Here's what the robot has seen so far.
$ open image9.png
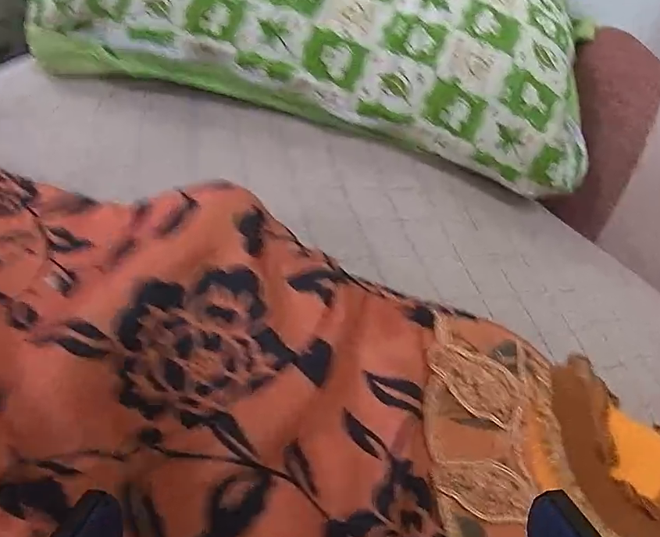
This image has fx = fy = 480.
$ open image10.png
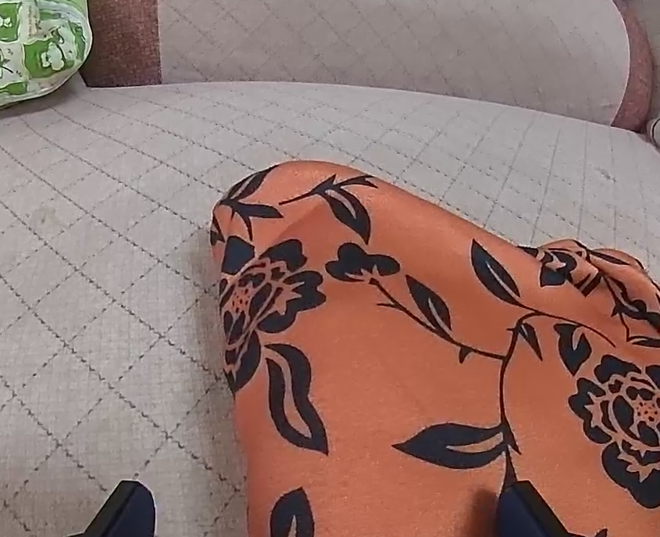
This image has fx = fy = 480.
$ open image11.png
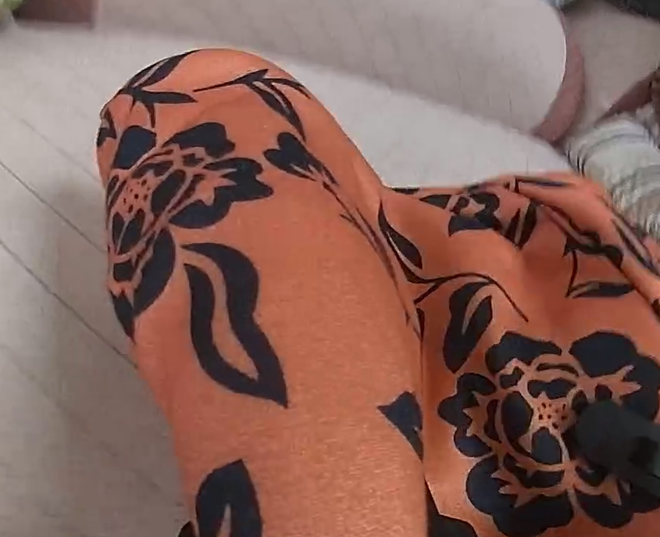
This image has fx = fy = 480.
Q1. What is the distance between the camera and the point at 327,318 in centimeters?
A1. I'd say 9.8 centimeters.

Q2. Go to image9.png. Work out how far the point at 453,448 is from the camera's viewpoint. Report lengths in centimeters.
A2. About 17.0 centimeters from the camera.

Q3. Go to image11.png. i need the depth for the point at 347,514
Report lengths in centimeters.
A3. 7.4 centimeters, roughly.

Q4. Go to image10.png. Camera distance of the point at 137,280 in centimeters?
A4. Roughly 23.8 centimeters.

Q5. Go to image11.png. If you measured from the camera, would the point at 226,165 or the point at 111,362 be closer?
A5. The point at 226,165 sits closer.

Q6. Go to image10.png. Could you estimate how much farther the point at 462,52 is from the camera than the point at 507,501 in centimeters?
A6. By about 43.2 centimeters.

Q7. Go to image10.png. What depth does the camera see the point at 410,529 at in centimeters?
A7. The camera is 10.4 centimeters from the point at 410,529.

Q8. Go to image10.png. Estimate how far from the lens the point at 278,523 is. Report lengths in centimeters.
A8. About 11.0 centimeters.

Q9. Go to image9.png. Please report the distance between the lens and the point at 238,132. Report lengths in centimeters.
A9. 36.7 centimeters.

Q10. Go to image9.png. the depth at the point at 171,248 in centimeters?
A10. Somewhere near 19.6 centimeters.

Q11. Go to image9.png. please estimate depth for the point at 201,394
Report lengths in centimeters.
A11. Close to 16.5 centimeters.

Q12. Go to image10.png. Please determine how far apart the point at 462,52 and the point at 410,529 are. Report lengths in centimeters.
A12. Best guess: 56.0 centimeters.

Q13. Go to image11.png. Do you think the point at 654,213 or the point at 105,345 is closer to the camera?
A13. The point at 105,345 is nearer the lens.

